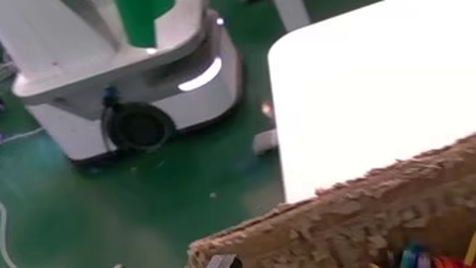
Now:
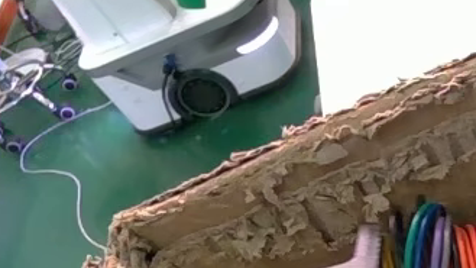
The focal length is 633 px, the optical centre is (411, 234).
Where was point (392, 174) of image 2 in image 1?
[390, 223]
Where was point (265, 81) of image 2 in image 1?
[204, 118]
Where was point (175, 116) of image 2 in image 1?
[112, 147]
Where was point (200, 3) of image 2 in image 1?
[150, 43]
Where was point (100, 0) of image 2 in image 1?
[42, 30]
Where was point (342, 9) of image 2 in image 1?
[299, 69]
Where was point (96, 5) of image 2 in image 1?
[36, 34]
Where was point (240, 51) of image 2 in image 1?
[182, 88]
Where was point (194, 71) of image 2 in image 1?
[134, 105]
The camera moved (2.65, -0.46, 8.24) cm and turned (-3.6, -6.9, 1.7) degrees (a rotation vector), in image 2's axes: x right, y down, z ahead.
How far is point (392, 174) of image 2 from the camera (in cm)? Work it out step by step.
Match in image 1: (390, 223)
Lens distortion: small
With the camera's turn undone = (390, 223) rotated by (3.6, 6.9, -1.7) degrees = (466, 182)
Shift in x = 466 − 392 = 74 px
Pixels from centre = 466 − 411 = 55 px
Depth = (focal length × move right − pixels from centre × move ahead) ÷ shift = (633 × 2.65 − 55 × 8.24) ÷ 74 = (1677.45 − 453.2) ÷ 74 = 1224.25 ÷ 74 = 16.5 cm
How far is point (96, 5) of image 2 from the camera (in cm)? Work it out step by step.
Match in image 1: (36, 34)
Lens distortion: small
With the camera's turn undone = (36, 34) rotated by (3.6, 6.9, -1.7) degrees = (120, 13)
Shift in x = 120 − 96 = 24 px
Pixels from centre = 120 − 411 = -291 px
Depth = (focal length × move right − pixels from centre × move ahead) ÷ shift = (633 × 2.65 − (-291) × 8.24) ÷ 24 = (1677.45 − (-2397.84)) ÷ 24 = 4075.29 ÷ 24 = 169.8 cm
